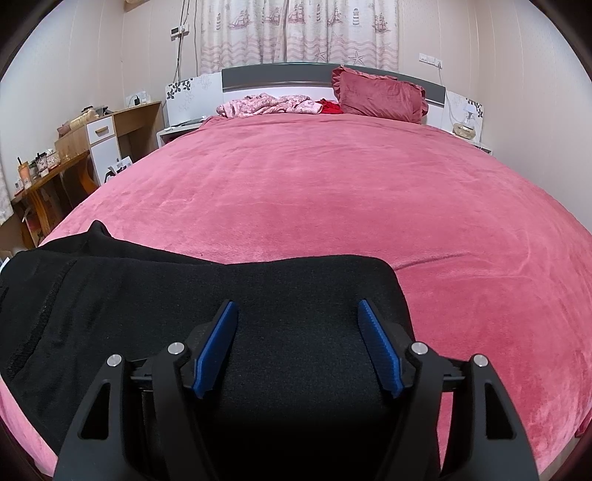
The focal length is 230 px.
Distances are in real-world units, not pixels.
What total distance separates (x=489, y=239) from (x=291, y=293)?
0.260 meters

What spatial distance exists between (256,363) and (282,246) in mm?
122

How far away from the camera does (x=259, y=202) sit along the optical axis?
0.266 meters

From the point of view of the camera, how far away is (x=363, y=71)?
1297mm

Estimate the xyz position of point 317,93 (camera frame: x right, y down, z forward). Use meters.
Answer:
(0.151, -1.165, 1.443)

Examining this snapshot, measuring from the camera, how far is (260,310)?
122mm

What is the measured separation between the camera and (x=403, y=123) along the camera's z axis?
1191 millimetres

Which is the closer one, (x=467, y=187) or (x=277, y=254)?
(x=277, y=254)

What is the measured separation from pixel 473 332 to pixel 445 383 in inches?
4.13

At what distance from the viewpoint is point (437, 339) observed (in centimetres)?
12.4

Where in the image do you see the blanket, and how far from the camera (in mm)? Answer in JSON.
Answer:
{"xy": [333, 184], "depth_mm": 306}

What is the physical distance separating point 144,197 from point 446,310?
16.72 inches

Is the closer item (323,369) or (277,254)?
(323,369)

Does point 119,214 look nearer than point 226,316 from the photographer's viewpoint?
No

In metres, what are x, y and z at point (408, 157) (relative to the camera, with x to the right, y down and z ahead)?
(0.264, -0.216, 0.466)

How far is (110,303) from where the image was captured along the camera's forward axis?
0.382ft

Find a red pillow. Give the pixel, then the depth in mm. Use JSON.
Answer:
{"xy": [381, 94], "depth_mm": 1291}

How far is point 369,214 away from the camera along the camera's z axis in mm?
246

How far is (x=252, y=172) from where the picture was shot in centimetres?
35.1
